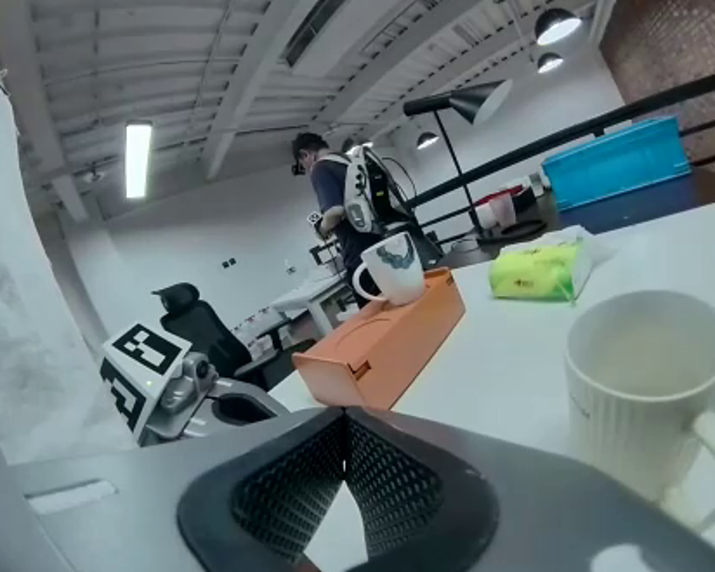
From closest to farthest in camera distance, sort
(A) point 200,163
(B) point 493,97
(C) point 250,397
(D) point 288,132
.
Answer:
(C) point 250,397, (B) point 493,97, (A) point 200,163, (D) point 288,132

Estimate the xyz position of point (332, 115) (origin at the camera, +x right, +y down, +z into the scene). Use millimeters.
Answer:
(-381, -2764, 3763)

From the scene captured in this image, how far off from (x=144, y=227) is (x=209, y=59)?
2.32m

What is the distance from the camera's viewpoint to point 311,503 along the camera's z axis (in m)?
0.08

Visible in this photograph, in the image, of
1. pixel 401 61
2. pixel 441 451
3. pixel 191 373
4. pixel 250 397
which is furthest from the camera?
pixel 401 61

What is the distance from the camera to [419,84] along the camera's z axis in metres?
4.13

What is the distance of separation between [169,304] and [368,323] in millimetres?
1310

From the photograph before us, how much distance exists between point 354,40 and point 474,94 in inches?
97.94

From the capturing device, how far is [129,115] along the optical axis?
176.4cm

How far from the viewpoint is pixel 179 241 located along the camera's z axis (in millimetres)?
3166

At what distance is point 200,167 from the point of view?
3.42 meters

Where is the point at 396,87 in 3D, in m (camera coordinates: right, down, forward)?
(0.735, -3.520, 3.968)

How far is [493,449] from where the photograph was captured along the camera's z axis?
6.4 cm

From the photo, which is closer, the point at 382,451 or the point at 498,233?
the point at 382,451

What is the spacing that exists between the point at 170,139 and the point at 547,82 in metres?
6.17

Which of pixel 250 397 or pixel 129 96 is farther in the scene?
pixel 129 96

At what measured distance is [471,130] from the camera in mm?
4614

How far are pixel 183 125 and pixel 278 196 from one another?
1944mm

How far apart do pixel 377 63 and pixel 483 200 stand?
3.29 m

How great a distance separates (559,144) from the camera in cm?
118.8

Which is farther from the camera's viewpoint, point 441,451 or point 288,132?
point 288,132

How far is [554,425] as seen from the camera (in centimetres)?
16.8

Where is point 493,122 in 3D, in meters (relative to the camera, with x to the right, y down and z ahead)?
(2.687, -3.158, 4.304)
